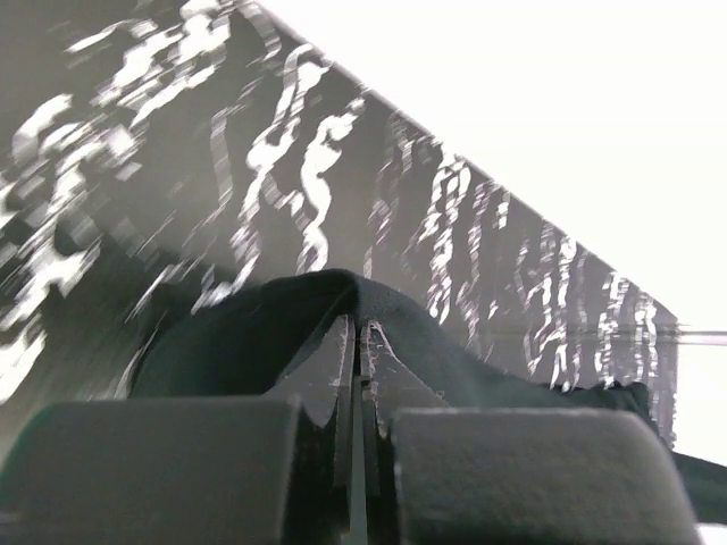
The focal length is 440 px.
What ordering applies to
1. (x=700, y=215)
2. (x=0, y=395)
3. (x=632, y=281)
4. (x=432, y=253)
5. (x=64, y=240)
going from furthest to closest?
(x=632, y=281) → (x=700, y=215) → (x=432, y=253) → (x=64, y=240) → (x=0, y=395)

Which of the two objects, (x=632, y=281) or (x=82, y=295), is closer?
(x=82, y=295)

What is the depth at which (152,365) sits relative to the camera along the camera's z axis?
23.7cm

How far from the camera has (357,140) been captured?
345mm

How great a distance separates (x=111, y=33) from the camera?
24.4cm

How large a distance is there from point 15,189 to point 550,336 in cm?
47.9

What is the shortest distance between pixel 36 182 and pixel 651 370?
75.8cm

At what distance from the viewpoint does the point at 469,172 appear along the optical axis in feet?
1.407

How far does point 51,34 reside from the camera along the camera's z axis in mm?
227

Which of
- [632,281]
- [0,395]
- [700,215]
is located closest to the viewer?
[0,395]

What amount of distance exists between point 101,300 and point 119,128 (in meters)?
0.095

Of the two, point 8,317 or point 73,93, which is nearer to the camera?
point 8,317

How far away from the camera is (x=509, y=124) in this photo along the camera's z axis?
36.4 centimetres

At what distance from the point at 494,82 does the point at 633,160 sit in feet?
0.493

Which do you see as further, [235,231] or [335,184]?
[335,184]

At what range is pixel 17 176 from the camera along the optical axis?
212mm

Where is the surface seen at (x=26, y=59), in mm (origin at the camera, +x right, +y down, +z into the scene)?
(-169, -108, 219)

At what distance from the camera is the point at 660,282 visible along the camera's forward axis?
626 millimetres

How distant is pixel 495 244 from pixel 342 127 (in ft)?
0.656

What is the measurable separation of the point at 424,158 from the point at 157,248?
238 mm

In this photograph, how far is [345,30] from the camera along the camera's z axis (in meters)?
0.305

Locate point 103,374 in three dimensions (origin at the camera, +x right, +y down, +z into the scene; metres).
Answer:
(-0.135, 0.050, 0.227)

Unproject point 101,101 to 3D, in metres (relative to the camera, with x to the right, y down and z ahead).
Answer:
(-0.143, -0.095, 0.238)
